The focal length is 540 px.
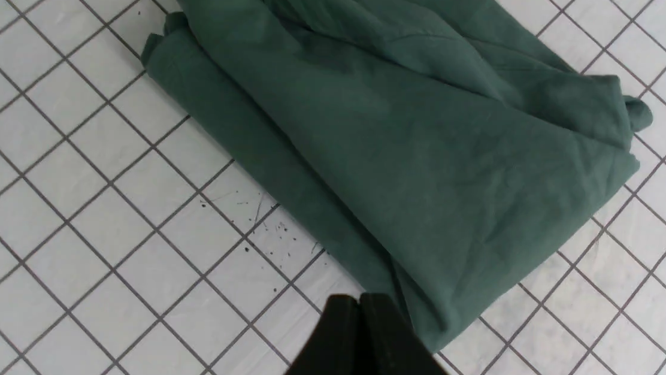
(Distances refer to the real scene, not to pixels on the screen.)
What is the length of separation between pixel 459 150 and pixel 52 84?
30.2 centimetres

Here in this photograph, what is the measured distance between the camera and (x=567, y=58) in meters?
0.447

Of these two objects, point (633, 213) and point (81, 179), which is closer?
point (81, 179)

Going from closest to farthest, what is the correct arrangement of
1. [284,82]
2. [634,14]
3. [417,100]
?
1. [284,82]
2. [417,100]
3. [634,14]

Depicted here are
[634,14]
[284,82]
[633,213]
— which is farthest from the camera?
[634,14]

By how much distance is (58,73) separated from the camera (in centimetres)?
40.9

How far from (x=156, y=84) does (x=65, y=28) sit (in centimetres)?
8.1

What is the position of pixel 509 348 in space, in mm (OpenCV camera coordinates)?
(130, 118, 397)

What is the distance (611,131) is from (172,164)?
323 millimetres

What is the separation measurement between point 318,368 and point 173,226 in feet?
1.083

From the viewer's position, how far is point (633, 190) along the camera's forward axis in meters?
0.431

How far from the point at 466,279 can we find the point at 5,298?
1.034ft

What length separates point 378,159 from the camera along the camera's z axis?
1.208ft

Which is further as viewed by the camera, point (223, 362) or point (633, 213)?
point (633, 213)

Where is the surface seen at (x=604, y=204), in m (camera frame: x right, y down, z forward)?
(0.201, 0.013, 0.403)

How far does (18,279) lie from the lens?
379 millimetres

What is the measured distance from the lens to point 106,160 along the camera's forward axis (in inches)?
15.74

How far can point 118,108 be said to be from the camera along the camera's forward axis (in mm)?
408

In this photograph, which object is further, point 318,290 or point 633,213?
point 633,213

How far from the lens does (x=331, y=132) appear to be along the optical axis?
36.2cm

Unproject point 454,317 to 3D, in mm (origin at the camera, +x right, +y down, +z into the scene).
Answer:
(80, 86, 357)

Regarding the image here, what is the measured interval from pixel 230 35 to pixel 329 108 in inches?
3.23

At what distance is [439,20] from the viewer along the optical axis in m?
0.406
